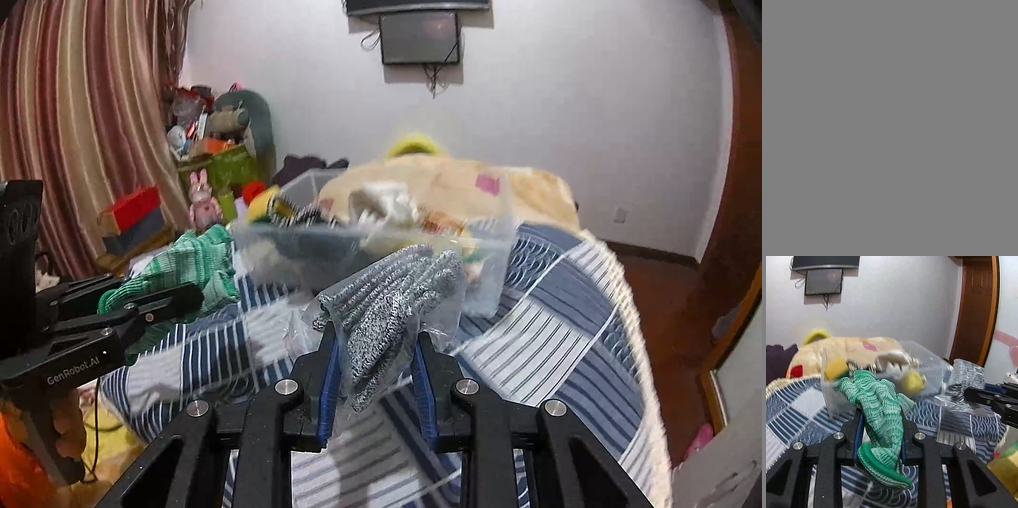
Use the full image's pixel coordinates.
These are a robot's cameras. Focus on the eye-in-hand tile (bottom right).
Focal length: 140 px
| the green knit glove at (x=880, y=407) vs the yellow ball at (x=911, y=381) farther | The yellow ball. |
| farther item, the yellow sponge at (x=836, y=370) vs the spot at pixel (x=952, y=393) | The yellow sponge at (x=836, y=370). |
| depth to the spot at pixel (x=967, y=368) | 0.19 metres. |
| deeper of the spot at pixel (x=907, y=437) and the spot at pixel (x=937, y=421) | The spot at pixel (x=937, y=421). |
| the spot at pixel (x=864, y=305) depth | 1.36 metres. |
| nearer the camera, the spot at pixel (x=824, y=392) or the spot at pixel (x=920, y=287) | The spot at pixel (x=824, y=392). |
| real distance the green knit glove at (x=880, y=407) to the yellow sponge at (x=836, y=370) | 0.13 metres. |
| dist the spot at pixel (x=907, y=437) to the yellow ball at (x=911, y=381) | 0.18 metres. |
